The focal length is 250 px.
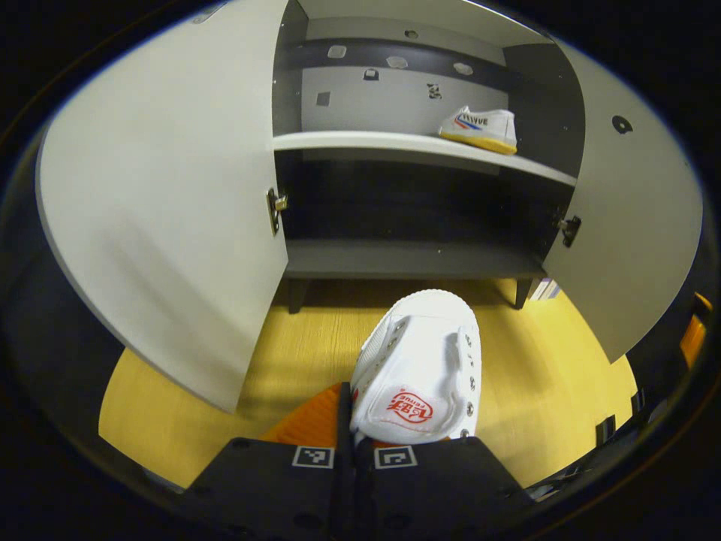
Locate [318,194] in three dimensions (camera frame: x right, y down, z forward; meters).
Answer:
(-0.099, -0.205, 0.543)

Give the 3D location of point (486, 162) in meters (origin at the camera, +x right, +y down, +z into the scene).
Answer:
(0.305, -0.295, 0.467)

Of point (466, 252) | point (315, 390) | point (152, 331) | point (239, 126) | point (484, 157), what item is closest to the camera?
point (152, 331)

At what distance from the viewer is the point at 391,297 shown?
45.7 centimetres

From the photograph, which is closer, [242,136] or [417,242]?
[242,136]

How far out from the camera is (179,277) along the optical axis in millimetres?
118

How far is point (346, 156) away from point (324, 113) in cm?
13.1

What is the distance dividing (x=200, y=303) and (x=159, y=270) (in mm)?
50

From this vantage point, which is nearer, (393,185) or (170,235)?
(170,235)

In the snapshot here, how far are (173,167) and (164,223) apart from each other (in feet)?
0.125

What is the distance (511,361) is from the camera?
0.331m

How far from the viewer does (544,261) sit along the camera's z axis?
0.348m

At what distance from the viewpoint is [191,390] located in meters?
0.115

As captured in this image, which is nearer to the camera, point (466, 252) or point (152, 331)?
point (152, 331)

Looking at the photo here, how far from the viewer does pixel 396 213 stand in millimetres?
488

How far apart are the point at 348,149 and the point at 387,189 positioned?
0.139 m

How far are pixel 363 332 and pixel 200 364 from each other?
0.946ft

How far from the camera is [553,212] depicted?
1.024ft

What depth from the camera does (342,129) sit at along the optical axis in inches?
17.96

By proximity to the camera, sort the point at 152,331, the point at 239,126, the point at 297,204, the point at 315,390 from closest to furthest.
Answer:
the point at 152,331
the point at 239,126
the point at 315,390
the point at 297,204

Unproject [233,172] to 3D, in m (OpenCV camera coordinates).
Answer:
(-0.106, -0.094, 0.165)

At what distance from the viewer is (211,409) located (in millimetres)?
244

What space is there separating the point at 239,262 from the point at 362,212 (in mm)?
336
